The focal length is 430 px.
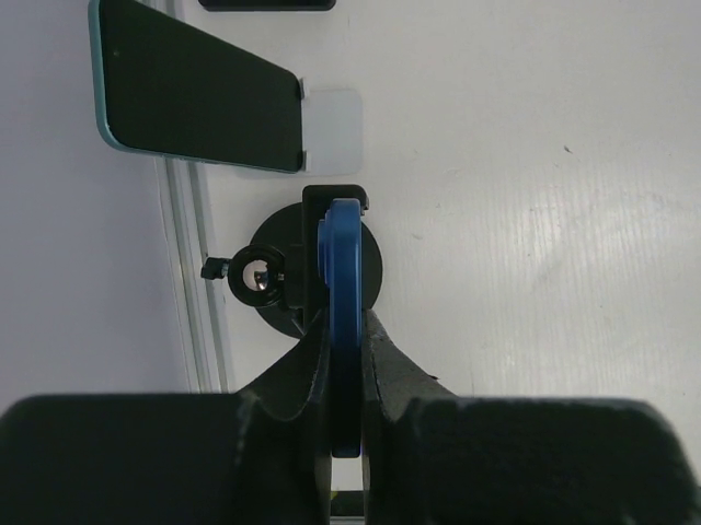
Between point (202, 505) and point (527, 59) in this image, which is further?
point (527, 59)

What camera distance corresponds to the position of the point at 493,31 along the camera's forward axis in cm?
32.0

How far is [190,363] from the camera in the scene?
396 mm

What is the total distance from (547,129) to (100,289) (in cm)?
39.8

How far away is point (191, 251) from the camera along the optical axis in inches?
15.22

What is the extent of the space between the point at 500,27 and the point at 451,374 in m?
0.272

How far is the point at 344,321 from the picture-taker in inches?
4.32

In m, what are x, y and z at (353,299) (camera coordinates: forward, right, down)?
(0.111, 0.000, 0.008)

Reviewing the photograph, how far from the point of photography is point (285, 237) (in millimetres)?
352

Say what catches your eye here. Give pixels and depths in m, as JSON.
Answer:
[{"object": "black phone stand", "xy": [287, 276], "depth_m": 0.231}, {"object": "blue phone", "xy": [343, 249], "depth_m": 0.110}]

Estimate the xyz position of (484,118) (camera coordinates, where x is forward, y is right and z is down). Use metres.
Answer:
(0.328, 0.101, -0.116)

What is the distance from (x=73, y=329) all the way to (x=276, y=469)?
41.9cm

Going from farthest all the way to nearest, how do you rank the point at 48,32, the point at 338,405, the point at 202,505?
the point at 48,32 > the point at 338,405 > the point at 202,505

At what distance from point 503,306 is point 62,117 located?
0.406 meters

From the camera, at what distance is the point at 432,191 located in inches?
13.43

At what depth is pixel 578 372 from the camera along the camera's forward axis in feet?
1.105

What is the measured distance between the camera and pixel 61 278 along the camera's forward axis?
38.6cm

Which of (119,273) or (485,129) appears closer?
(485,129)
